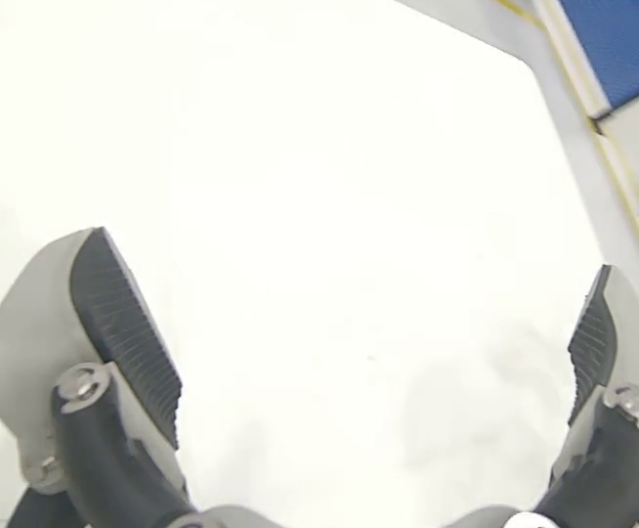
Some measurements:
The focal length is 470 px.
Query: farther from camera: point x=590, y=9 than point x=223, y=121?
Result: yes
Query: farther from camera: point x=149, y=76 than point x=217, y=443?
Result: yes
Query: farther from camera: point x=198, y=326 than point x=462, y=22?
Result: no
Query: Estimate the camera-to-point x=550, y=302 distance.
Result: around 21.3 inches
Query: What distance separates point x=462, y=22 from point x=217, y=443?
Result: around 97.9 inches
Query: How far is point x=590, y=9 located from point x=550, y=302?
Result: around 128.7 inches
